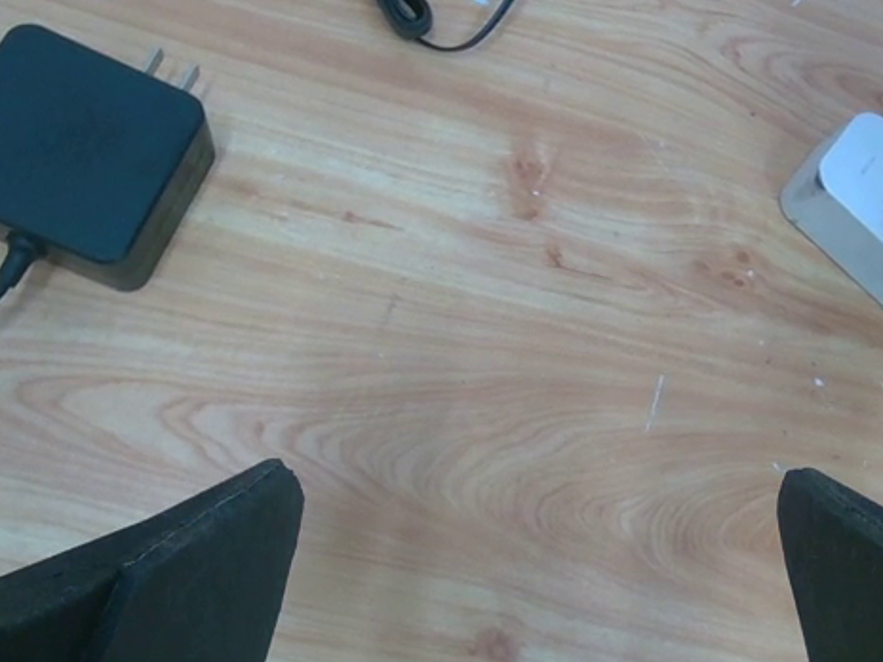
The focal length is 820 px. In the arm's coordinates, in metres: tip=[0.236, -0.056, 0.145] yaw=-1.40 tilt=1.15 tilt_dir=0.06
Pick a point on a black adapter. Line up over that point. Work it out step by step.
Black adapter: at (69, 143)
Going straight down, the gripper lands at: (445, 533)
Offset right in the picture ≈ -0.124 m
Offset up in the picture ≈ 0.108 m
Picture right, in the arm's axes = (cos(yaw), sin(yaw)) = (cos(-1.40), sin(-1.40)) = (0.170, -0.985)
Picture up, in the arm's axes = (-sin(yaw), cos(yaw)) = (0.985, 0.170)
Move = offset right × picture right + offset up × picture up = -0.124 × (0.170, -0.985) + 0.108 × (0.985, 0.170) = (0.085, 0.141) m
Target = tip + move = (0.236, -0.056) + (0.085, 0.141) = (0.321, 0.085) m
Distance to move = √(0.085² + 0.141²) = 0.165 m
Lined up already (within 0.02 m)? 0.165 ≥ 0.02, so no
